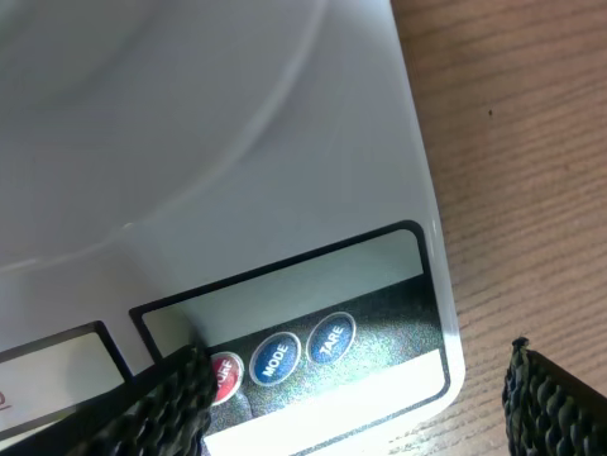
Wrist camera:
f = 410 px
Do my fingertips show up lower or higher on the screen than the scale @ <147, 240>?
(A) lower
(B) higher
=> A
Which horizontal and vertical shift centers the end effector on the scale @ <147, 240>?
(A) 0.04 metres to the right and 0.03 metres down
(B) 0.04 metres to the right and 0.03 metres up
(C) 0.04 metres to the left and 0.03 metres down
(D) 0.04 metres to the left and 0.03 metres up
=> D
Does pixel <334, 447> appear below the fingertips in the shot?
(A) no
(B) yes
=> B
